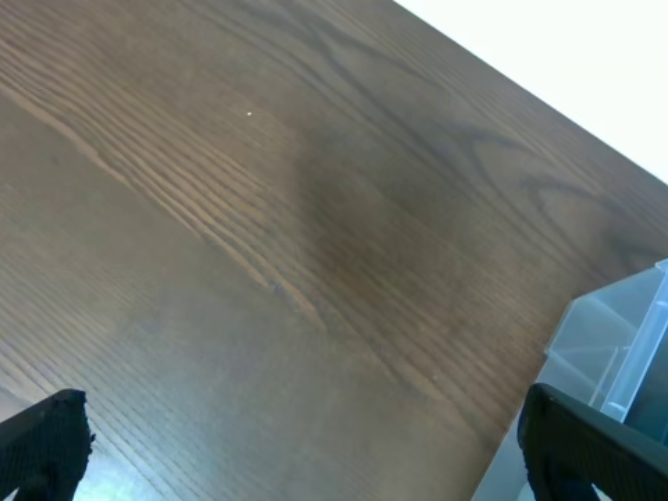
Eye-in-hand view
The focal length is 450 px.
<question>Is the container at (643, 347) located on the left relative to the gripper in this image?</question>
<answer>No.</answer>
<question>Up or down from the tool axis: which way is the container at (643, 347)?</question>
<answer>Down.</answer>
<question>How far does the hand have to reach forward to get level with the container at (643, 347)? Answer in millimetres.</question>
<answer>About 162 mm.</answer>
